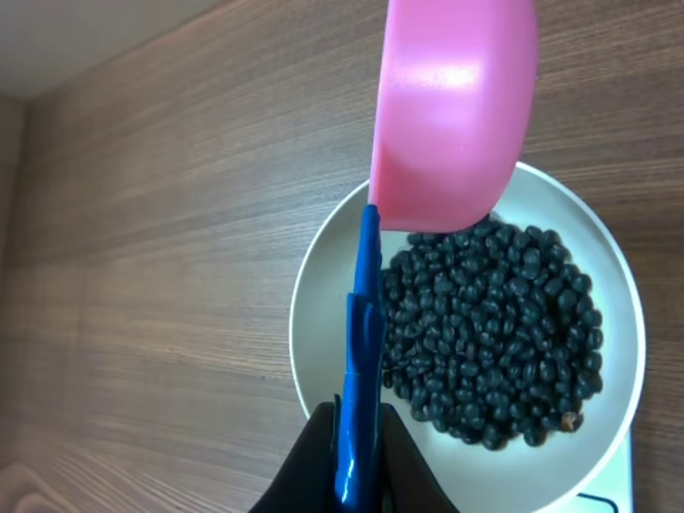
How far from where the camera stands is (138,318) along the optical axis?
0.52 metres

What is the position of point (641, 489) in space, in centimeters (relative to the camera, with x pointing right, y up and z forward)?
(16.0, -12.5, 23.9)

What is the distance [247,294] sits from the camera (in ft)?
1.40

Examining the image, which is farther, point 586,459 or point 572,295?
point 572,295

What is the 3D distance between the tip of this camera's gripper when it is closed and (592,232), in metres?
0.15

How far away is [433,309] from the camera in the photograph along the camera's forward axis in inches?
9.87

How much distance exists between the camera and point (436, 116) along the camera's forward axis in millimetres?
93

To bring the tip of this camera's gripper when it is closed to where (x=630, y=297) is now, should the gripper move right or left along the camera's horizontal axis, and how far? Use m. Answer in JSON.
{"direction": "right", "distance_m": 0.104}

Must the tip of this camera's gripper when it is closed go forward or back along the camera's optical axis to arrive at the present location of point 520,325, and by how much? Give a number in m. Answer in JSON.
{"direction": "forward", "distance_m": 0.136}

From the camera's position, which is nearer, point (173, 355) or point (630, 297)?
point (630, 297)

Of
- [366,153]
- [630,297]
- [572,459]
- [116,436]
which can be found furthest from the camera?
[116,436]

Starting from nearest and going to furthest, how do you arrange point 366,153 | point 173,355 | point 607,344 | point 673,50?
point 607,344 < point 673,50 < point 366,153 < point 173,355

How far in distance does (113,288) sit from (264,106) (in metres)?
0.29

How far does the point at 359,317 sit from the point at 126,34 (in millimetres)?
630

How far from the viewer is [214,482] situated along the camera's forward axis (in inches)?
16.58

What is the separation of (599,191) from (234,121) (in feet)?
1.12

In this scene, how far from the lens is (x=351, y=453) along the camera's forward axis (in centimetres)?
6.5

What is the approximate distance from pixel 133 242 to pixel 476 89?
0.52 metres

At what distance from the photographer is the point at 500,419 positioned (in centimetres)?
23.6

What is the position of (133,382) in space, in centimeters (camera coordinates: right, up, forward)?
(-22.7, -13.8, 51.0)

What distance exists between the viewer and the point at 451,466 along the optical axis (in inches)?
9.27

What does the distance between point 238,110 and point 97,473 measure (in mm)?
433

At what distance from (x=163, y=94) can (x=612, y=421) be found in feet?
1.78

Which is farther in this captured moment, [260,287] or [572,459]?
[260,287]

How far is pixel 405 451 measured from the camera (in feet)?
0.23

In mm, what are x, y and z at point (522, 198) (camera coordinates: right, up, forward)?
(90, 29, 226)

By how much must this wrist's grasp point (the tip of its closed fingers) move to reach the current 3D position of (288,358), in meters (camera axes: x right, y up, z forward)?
(-0.047, -0.050, 0.294)
